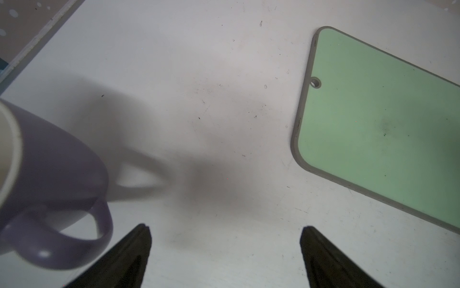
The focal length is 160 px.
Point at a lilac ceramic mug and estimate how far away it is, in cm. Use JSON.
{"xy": [53, 174], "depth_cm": 9.1}
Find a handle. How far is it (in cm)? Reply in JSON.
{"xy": [50, 249], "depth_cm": 7.0}
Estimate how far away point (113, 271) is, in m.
0.07
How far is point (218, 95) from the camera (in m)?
0.21
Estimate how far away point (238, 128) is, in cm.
20.4
